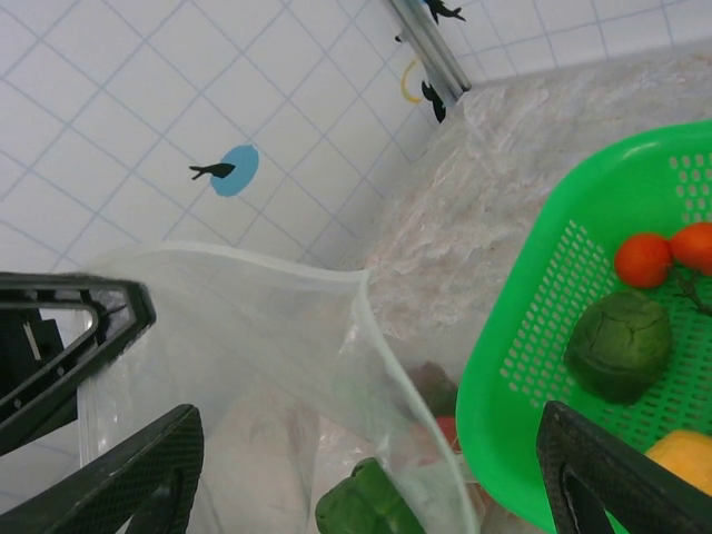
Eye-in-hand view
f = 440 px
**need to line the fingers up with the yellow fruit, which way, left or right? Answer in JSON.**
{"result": "right"}

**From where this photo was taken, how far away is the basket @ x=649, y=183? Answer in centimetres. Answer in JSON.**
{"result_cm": 31.0}

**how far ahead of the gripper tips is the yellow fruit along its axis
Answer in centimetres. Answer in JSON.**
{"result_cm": 8.6}

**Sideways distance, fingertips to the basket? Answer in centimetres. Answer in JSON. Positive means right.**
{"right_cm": 20.3}

